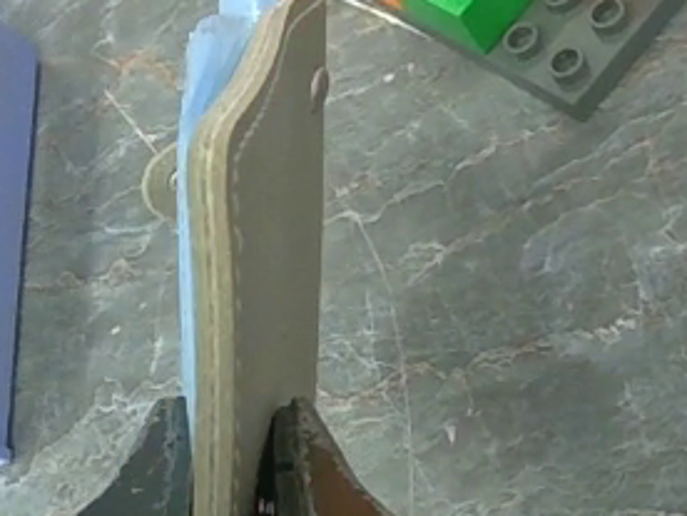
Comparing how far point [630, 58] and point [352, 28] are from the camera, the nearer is point [630, 58].
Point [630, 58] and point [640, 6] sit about 0.5 inches from each other.
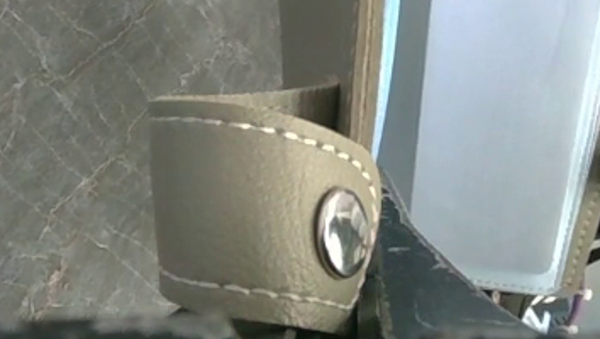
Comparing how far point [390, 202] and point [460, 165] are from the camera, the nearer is point [390, 202].
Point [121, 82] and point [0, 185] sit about 2.6 inches from each other.
